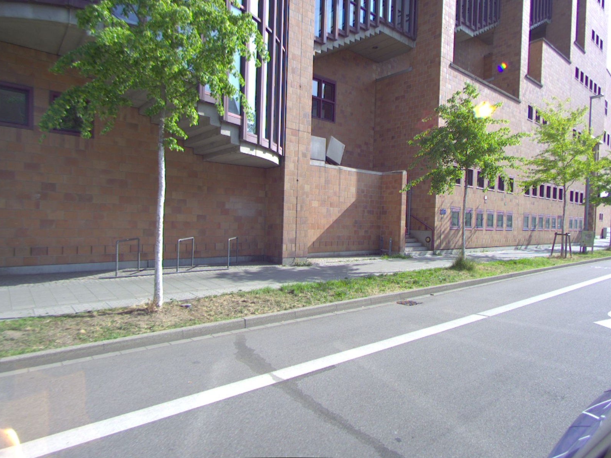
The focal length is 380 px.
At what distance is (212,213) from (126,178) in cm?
253

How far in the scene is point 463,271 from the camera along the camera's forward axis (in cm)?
1163

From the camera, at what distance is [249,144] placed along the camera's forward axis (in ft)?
30.9

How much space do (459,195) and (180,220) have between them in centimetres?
1314

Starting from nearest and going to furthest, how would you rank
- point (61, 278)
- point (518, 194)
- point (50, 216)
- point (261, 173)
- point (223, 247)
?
point (61, 278)
point (50, 216)
point (223, 247)
point (261, 173)
point (518, 194)

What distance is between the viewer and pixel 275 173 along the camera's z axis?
38.6 ft

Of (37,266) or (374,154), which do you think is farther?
(374,154)

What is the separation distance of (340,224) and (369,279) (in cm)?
524

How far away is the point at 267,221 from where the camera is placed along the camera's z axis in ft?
39.7

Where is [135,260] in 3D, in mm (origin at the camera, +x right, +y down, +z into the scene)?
(-4369, 768, 9589)

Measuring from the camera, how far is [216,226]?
1108cm

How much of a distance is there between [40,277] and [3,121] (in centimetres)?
330

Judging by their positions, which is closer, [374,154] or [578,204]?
[374,154]

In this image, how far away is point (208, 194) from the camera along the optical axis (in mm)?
10845

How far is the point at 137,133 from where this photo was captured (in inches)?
374

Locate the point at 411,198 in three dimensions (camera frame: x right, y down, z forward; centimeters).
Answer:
(485, -137, 1766)

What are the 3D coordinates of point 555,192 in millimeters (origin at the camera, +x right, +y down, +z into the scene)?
(16765, -2362, 26136)

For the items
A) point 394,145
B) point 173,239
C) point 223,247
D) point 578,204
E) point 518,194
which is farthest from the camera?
point 578,204

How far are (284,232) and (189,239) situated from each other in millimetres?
2773

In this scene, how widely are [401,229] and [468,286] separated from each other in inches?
213

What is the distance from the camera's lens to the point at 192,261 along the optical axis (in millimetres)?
10353

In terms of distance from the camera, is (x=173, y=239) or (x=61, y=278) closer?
(x=61, y=278)

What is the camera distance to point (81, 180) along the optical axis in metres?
8.74
